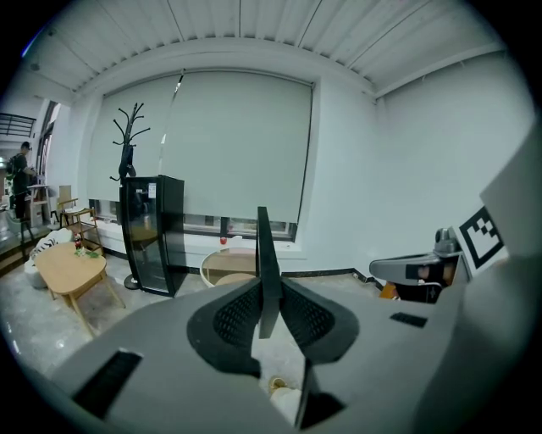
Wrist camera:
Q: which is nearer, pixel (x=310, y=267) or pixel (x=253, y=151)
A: pixel (x=253, y=151)
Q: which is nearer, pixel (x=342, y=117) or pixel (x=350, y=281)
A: pixel (x=342, y=117)
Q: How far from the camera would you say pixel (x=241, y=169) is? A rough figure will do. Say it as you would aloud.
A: one hundred thirty-three centimetres
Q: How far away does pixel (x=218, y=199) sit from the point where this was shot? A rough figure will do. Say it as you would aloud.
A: one hundred thirty-five centimetres
